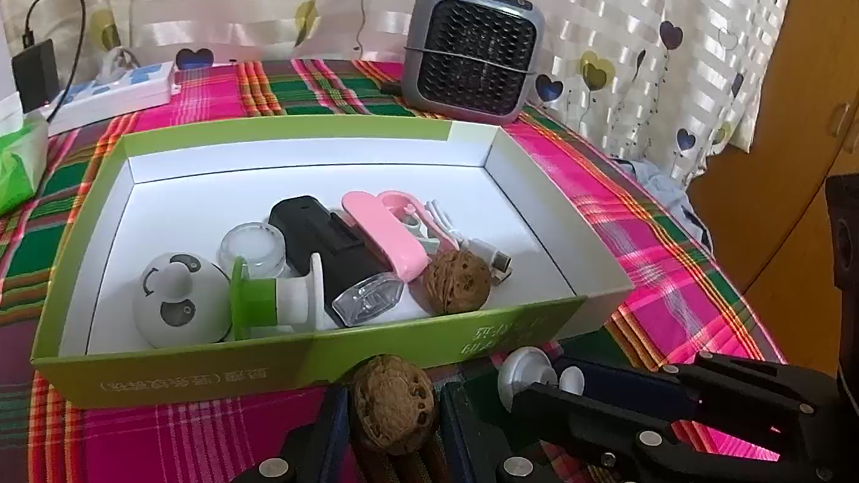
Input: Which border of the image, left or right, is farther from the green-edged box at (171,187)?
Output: right
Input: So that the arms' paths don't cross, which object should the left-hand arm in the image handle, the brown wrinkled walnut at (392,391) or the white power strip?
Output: the white power strip
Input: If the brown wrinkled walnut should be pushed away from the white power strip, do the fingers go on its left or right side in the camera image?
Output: left
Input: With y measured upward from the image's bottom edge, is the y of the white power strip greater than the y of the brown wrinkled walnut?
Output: yes
